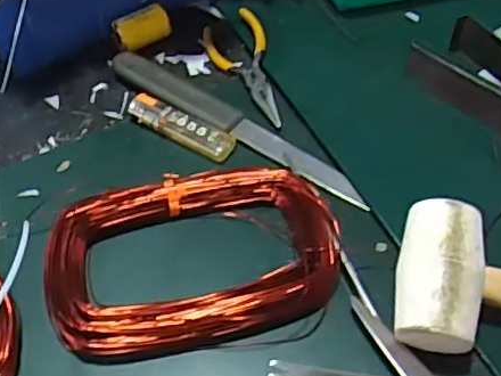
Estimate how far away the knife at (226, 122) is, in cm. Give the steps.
Edge pixels: (112, 60), (360, 195)
Real size across the view ~ 20.9 cm
Apparent size = sqrt((360 - 112)**2 + (195 - 60)**2) = 282 px
Focal length ~ 640 px
Depth = focal length * real size / apparent size = 640 * 20.9 / 282 = 47.4 cm
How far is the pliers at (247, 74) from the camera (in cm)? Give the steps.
Edge pixels: (199, 39), (282, 126)
Real size across the view ~ 9.4 cm
Apparent size = sqrt((282 - 199)**2 + (126 - 39)**2) = 120 px
Depth = focal length * real size / apparent size = 640 * 9.4 / 120 = 50.1 cm
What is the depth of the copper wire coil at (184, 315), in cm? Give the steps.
Edge pixels: (45, 295), (339, 225)
Real size across the view ~ 18.8 cm
Apparent size = sqrt((339 - 45)**2 + (295 - 225)**2) = 302 px
Depth = focal length * real size / apparent size = 640 * 18.8 / 302 = 39.8 cm
